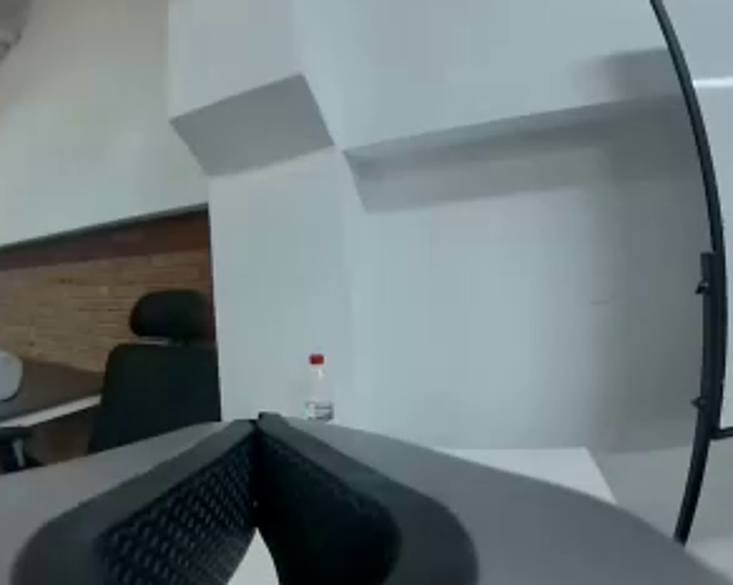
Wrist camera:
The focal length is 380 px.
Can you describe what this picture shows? A gripper with dark textured fingers points into a white-walled room, with a clear red-capped bottle ahead, a black office chair and brickwork to the left, and a dark-framed board on the right.
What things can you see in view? There is a gripper, a bottle, a black chair, a white surface, a brick wall and a dark-framed white panel.
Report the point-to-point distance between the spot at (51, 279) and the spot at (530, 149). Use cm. 204.7 cm
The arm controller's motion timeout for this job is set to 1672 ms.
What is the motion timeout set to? 1672 ms
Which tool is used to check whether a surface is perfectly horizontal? A spirit level
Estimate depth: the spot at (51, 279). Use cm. 144.8 cm
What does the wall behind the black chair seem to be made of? It seems to be made of brick.
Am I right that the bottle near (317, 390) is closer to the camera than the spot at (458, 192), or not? yes
